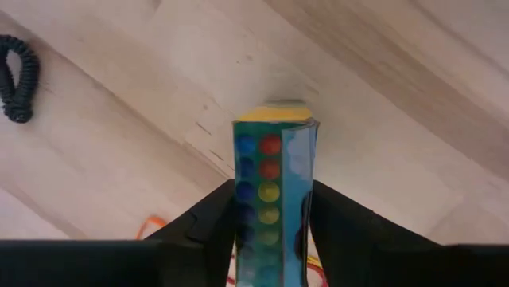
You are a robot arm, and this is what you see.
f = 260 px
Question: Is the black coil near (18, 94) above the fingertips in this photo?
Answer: Yep

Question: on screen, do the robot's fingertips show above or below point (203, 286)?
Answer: Above

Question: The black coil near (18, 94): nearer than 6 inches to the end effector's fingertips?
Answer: Nope

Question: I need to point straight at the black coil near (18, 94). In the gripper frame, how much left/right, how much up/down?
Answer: 7.5 inches to the left, 0.9 inches up

